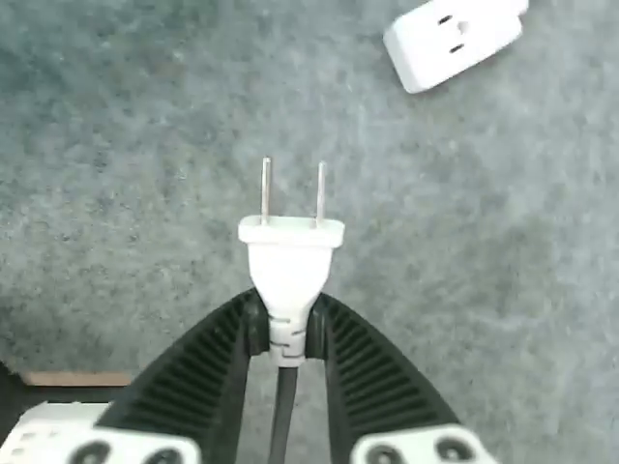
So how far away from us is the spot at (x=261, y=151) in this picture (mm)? About 190 mm from the camera.
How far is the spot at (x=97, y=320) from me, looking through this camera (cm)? The camera is 19.6 cm from the spot at (x=97, y=320).
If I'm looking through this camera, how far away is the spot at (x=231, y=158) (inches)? About 7.4 in.
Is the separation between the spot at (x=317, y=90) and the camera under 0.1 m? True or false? False
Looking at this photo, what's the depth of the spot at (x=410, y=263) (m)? Close to 0.211 m.
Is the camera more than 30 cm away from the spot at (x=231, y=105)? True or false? False
